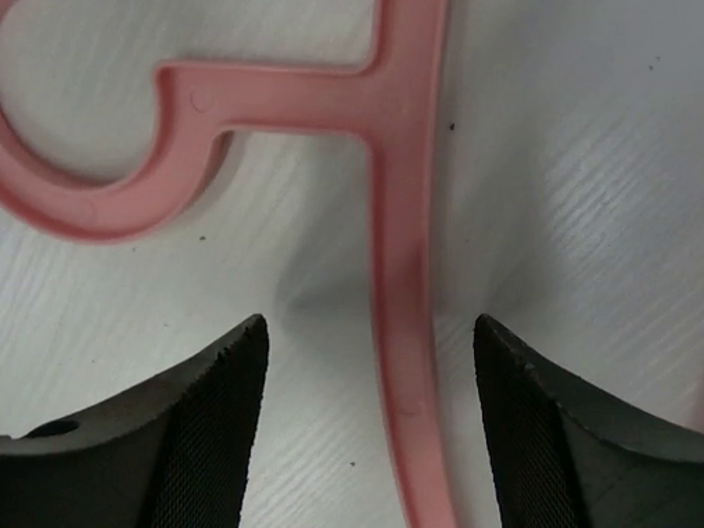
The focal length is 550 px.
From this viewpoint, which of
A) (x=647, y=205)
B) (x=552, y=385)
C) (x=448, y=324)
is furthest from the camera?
(x=448, y=324)

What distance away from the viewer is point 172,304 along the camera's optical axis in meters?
0.16

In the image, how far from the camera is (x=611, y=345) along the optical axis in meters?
0.14

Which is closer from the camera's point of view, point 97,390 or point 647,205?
point 647,205

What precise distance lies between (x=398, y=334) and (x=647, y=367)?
0.07 metres

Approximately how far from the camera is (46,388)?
182 mm

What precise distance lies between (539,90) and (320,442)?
0.395 feet

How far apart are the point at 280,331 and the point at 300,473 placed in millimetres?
53

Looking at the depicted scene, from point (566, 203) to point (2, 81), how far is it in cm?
14.4

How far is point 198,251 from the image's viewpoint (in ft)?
0.49

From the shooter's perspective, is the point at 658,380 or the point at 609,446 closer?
the point at 609,446

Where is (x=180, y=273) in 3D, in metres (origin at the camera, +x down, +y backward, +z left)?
(0.003, -0.155, 0.048)

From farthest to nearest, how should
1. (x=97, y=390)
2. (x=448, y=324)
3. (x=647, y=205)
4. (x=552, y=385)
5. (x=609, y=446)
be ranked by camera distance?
1. (x=97, y=390)
2. (x=448, y=324)
3. (x=647, y=205)
4. (x=552, y=385)
5. (x=609, y=446)

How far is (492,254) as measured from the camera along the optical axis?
5.39 inches

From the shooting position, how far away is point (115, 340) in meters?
0.17

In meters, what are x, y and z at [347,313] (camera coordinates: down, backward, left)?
(0.014, -0.151, 0.001)

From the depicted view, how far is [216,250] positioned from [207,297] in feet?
0.05

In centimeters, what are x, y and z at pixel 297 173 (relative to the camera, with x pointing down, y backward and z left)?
(-2.3, -13.7, 1.4)

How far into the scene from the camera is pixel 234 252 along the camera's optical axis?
0.15 meters

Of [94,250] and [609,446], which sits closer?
[609,446]

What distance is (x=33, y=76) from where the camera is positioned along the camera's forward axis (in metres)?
0.14

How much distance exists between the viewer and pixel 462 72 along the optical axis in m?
0.12

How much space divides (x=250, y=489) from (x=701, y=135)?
0.17 m
